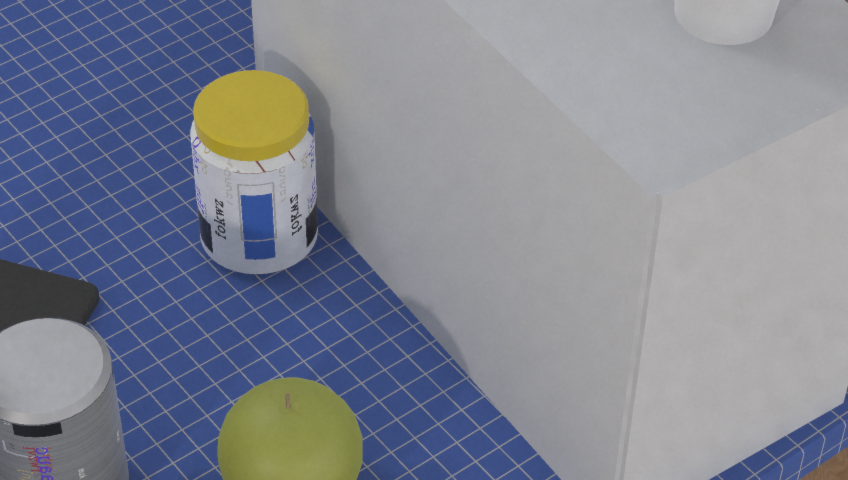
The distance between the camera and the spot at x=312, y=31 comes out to 1187 millimeters.
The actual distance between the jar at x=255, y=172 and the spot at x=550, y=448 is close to 238 millimeters.
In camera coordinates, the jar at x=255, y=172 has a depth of 1181 millimeters.
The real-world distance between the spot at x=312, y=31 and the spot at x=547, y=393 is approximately 260 millimeters.
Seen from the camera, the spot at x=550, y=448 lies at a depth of 1138 millimeters.
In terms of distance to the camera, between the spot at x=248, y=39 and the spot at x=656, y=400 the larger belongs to the spot at x=248, y=39.
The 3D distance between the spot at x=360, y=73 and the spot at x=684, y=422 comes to 273 millimeters.
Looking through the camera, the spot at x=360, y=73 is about 1152 millimeters away.
